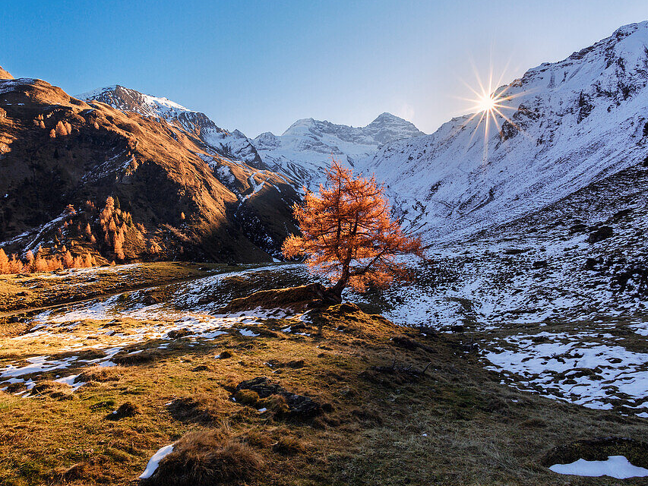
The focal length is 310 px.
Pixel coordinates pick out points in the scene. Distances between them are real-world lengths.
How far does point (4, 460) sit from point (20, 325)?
2963 cm

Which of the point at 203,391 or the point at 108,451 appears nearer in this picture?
the point at 108,451

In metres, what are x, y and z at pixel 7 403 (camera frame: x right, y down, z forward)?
(-7.33, 3.73, 6.35)

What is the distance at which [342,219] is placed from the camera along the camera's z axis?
21.4m

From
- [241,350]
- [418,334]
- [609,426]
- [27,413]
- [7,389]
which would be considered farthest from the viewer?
[418,334]

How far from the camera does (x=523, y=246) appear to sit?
40.8 metres

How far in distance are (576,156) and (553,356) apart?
272 ft

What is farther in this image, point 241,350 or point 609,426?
point 241,350

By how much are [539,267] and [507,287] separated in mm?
5061

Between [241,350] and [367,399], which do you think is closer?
[367,399]

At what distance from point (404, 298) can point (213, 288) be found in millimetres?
21762

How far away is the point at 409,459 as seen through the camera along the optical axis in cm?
617

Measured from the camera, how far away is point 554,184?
236 feet

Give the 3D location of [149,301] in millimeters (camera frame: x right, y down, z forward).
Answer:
(-20867, 6981, 34418)

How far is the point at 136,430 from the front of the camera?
5809 millimetres

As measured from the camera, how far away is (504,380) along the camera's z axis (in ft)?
45.4

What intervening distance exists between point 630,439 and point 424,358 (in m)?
8.67

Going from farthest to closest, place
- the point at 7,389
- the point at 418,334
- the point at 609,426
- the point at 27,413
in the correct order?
the point at 418,334
the point at 609,426
the point at 7,389
the point at 27,413

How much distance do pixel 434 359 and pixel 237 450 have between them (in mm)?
12986

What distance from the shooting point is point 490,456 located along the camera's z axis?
21.9 ft

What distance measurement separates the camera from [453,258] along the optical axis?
1634 inches

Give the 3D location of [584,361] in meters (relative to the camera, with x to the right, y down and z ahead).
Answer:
(11.36, 5.29, 14.67)

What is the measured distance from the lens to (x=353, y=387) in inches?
403
